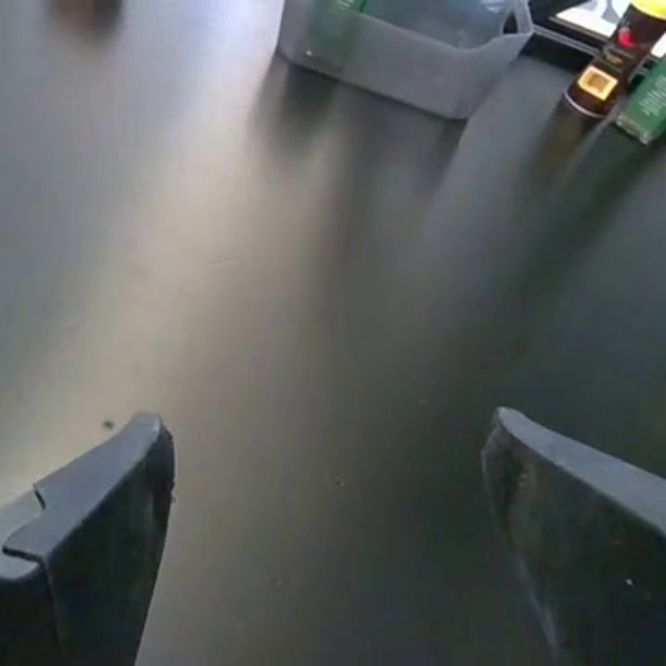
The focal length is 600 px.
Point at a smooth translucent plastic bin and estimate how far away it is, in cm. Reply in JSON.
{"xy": [420, 61], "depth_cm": 48.4}
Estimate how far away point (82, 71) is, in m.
0.427
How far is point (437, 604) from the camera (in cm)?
26.2
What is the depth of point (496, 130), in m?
0.531
